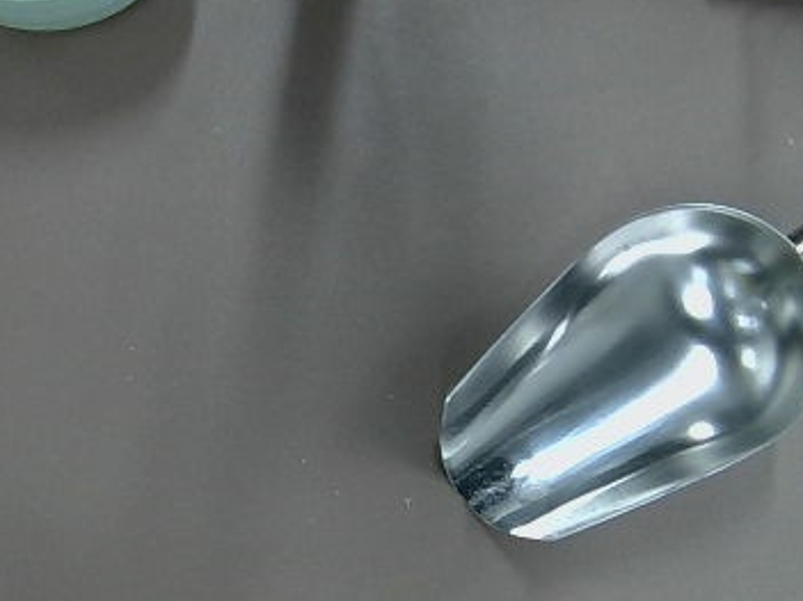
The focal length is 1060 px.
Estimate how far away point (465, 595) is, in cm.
40.7
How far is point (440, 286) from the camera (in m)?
0.432
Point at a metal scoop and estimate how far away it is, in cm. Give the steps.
Position in the image: (666, 359)
Opposite edges: (681, 207), (795, 418)
Size in pixels = √((795 - 681)² + (418 - 207)²) = 240 px
True size ≈ 8.8 cm
Distance from the camera = focal length × true size / size in pixels = 1060 × 8.8 / 240 = 38.9 cm
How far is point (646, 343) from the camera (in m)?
0.401
